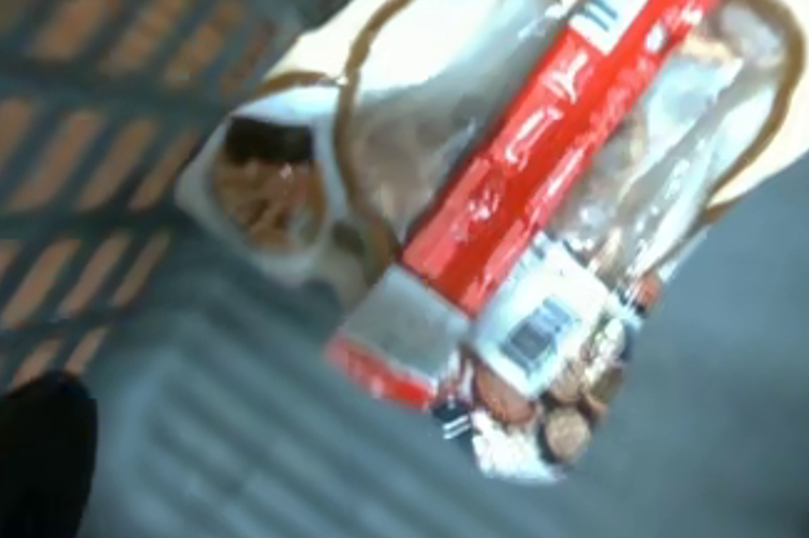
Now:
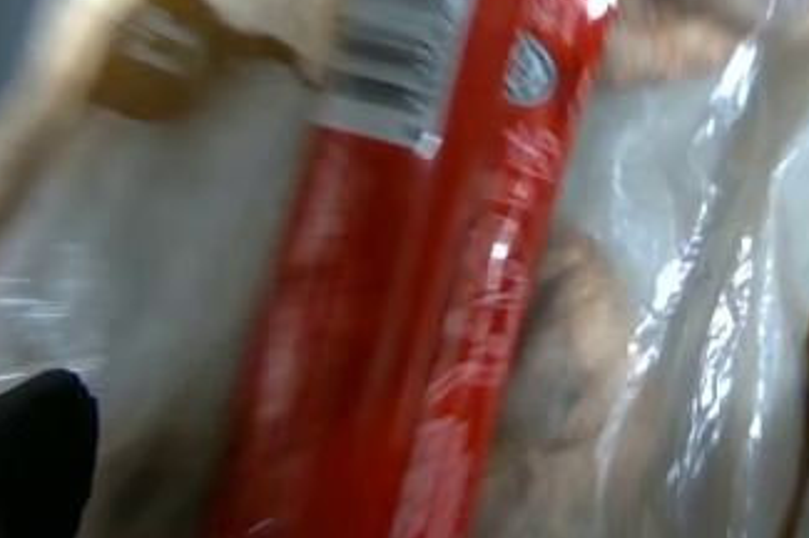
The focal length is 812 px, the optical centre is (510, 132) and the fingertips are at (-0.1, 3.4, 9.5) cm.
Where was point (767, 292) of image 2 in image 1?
[704, 160]
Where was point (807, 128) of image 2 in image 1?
[747, 103]
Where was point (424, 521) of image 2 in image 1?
[556, 183]
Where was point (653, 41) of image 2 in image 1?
[703, 44]
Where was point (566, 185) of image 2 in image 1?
[649, 86]
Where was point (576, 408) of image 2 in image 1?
[620, 172]
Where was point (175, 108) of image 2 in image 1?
out of view
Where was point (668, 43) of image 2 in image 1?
[708, 48]
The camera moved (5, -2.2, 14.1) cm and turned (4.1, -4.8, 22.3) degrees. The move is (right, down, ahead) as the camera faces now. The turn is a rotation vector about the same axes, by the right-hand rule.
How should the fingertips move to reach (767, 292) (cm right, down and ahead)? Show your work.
Same point in image 1: (704, 160)
Lens distortion: small
With the camera's turn undone = (704, 160) rotated by (-4.1, 4.8, -22.3) degrees = (784, 127)
Disparity in y = 127 - 292 = -165 px
Pixels from centre = 127 - 132 = -5 px
Depth = (focal length * move down - pixels from centre * move ahead) / disparity = (812 * (-2.2) - (-5) * 14.1) / (-165) = (-1786.4 - (-70.5)) / (-165) = -1715.9 / (-165) = 10.4 cm
Right of the camera = (x - centre x) * depth / focal length = (767 - 510) * 10.4 / 812 = 3.3 cm
Down from the camera = (y - centre y) * depth / focal length = (292 - 132) * 10.4 / 812 = 2.0 cm
Offset = (right, down, depth) - fingertips = (3.3, 2.0, 10.4) - (-0.1, 3.4, 9.5) = (3.4, -1.4, 0.9) cm
Would the fingertips close on that exact spot? maybe
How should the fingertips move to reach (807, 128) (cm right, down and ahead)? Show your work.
Same point in image 1: (747, 103)
Lens distortion: small
With the camera's turn undone = (747, 103) rotated by (-4.1, 4.8, -22.3) degrees = (802, 57)
Disparity in y = 57 - 128 = -71 px
Pixels from centre = 57 - 132 = -75 px
Depth = (focal length * move down - pixels from centre * move ahead) / disparity = (812 * (-2.2) - (-75) * 14.1) / (-71) = (-1786.4 - (-1057.5)) / (-71) = -728.9 / (-71) = 10.3 cm
Right of the camera = (x - centre x) * depth / focal length = (807 - 510) * 10.3 / 812 = 3.8 cm
Down from the camera = (y - centre y) * depth / focal length = (128 - 132) * 10.3 / 812 = -0.1 cm
Offset = (right, down, depth) - fingertips = (3.8, -0.1, 10.3) - (-0.1, 3.4, 9.5) = (3.9, -3.5, 0.8) cm
Would the fingertips close on that exact spot? no
